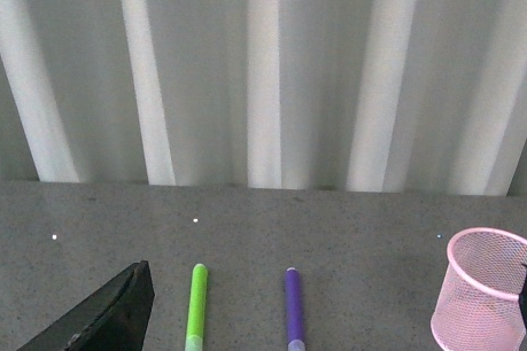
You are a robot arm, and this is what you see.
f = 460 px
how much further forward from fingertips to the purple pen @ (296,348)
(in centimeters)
Approximately 20.6 centimeters.
